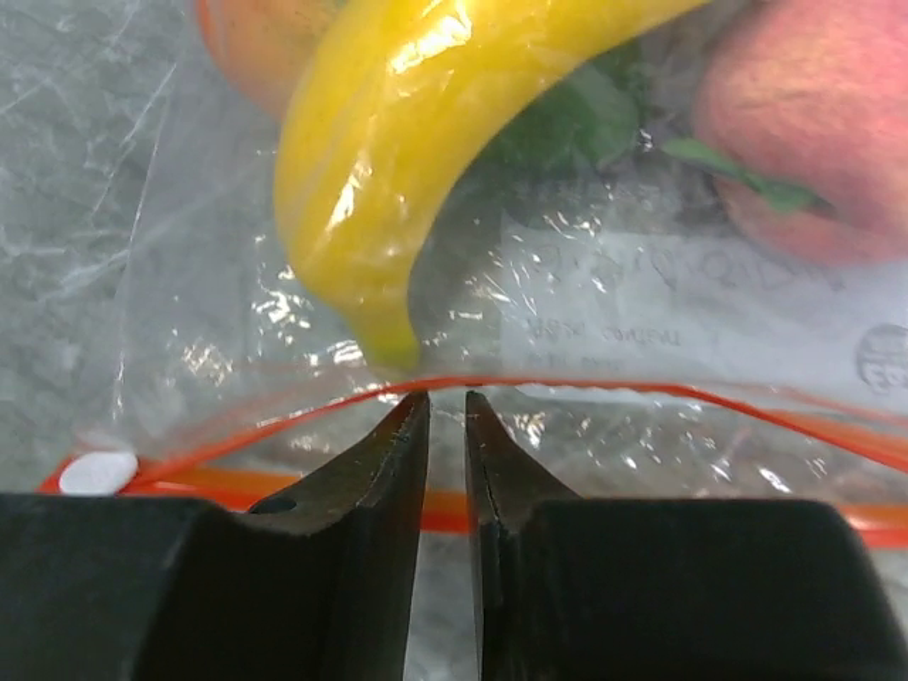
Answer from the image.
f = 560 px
Left/right offset of the pink fruit with respect to the end effector (centimeters)? 7.6 to the right
Is 10 centimetres more than the distance from the fingertips to the banana? Yes
Please tell me the depth of the pink fruit as seen from the camera. Give it in centimeters. Number only. 11.7
